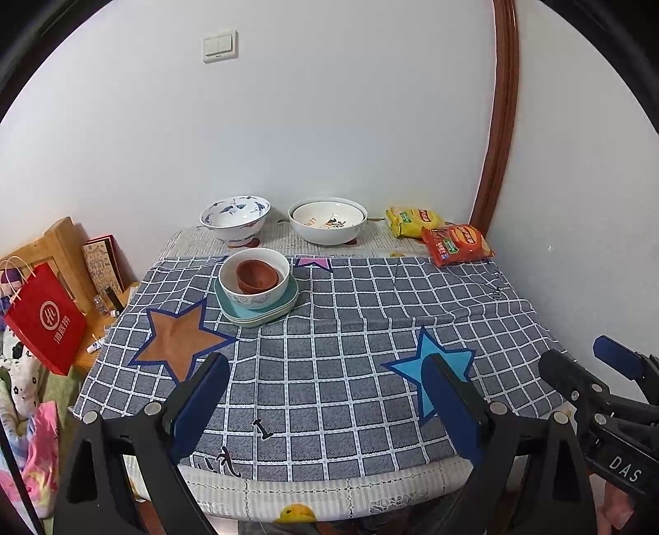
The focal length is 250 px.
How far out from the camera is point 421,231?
637 millimetres

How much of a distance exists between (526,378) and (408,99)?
2.342 feet

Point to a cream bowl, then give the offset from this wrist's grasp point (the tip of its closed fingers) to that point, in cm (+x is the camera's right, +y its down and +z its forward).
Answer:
(328, 220), offset (0.7, -21.6, 55.4)

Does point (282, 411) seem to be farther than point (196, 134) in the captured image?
No

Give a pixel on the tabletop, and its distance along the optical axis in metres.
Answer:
(330, 371), 0.359 metres

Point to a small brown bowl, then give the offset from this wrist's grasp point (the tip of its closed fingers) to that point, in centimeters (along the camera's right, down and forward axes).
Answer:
(256, 275), offset (-12.1, -5.5, 30.5)

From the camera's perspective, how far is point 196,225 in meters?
0.687

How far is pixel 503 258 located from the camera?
681 millimetres

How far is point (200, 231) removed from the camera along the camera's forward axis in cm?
66.0

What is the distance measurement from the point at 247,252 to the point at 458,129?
0.693 metres

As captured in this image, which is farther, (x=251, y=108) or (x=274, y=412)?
(x=251, y=108)

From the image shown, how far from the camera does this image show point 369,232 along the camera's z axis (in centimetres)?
67.4

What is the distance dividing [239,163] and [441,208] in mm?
637

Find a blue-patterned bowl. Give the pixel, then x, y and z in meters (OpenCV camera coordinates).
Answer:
[235, 218], at (-0.249, -0.187, 0.654)

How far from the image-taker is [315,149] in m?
0.605

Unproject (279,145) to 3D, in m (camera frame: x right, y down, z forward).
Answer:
(-0.121, -0.371, 0.586)

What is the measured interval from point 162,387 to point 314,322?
0.890 ft

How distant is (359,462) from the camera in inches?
9.95

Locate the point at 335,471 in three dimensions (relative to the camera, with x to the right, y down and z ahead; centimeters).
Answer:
(1.2, 22.2, 24.5)

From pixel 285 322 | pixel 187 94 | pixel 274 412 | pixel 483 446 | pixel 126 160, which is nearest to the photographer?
pixel 483 446

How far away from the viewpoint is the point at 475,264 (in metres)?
0.583
